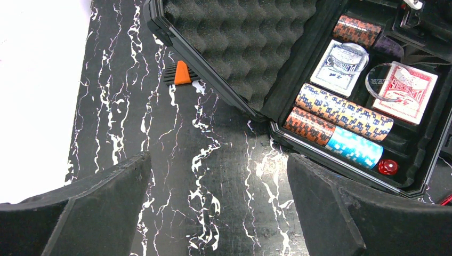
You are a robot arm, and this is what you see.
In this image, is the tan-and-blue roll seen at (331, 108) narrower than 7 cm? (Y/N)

Y

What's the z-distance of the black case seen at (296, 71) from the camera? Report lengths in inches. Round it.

Roughly 14 in

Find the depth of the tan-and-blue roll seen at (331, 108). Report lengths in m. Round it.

Roughly 0.34 m

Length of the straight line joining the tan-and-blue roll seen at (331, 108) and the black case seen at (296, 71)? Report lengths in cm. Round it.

Roughly 8 cm

